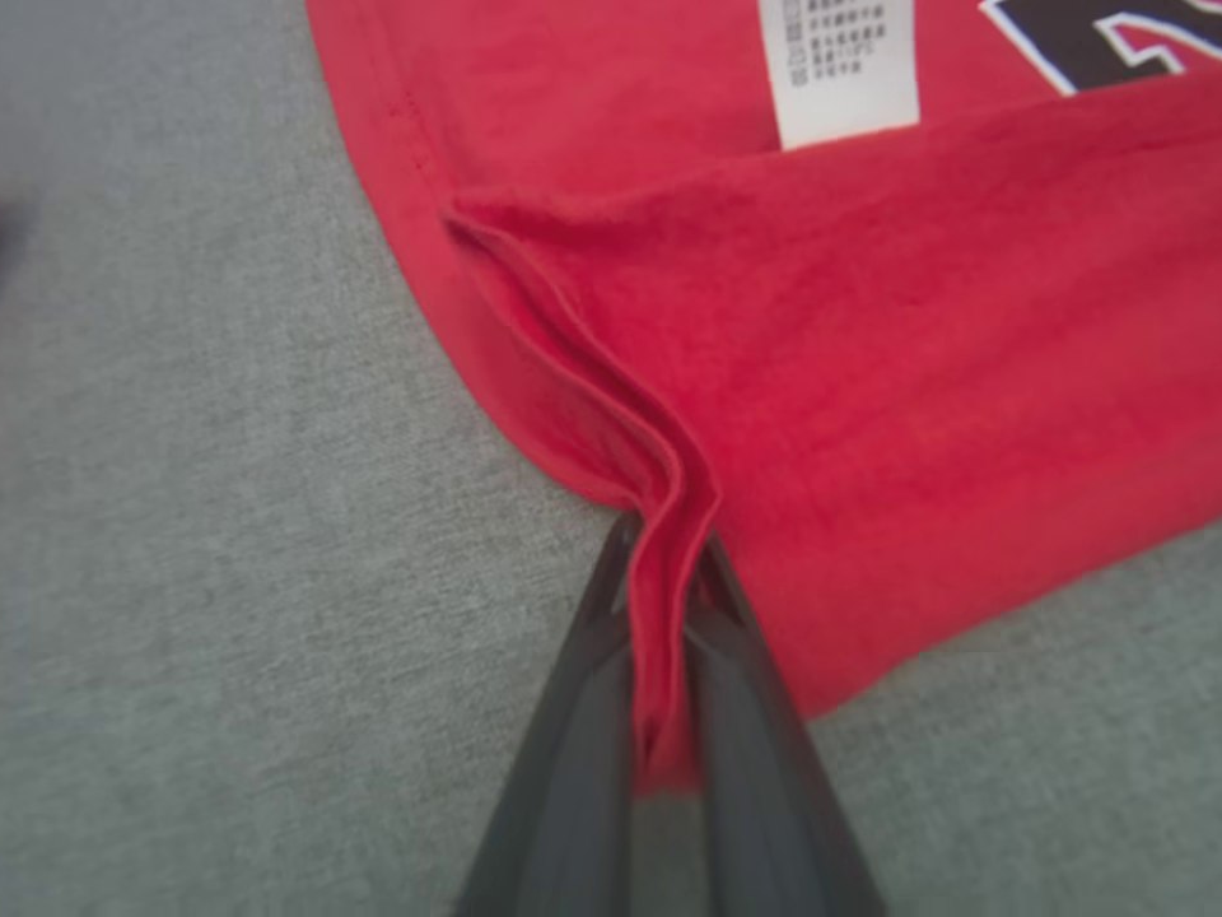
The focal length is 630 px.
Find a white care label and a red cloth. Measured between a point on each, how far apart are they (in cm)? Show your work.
White care label: at (842, 65), depth ≈ 10.2 cm
Red cloth: at (955, 348), depth ≈ 10.3 cm
Difference in the image plane ≈ 5.1 cm
Depth difference = 10.3 - 10.2 = 0.1 cm
Total distance = √(difference in the image plane² + depth difference²) = √(5.1² + 0.1²) = 5.1 cm
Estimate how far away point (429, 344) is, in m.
0.114
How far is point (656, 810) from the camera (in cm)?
8.7
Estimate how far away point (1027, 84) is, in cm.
12.1
